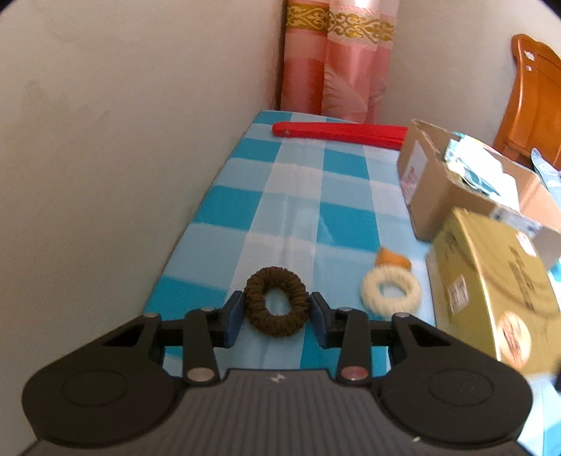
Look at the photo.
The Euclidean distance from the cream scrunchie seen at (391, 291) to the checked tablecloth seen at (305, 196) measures 124 mm.
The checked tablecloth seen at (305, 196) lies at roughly 254 mm from the camera.
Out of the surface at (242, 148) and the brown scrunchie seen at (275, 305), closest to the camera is the brown scrunchie seen at (275, 305).
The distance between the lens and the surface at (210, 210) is 233 mm.
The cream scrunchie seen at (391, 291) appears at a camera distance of 181 mm.
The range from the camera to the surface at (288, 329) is 145 mm.
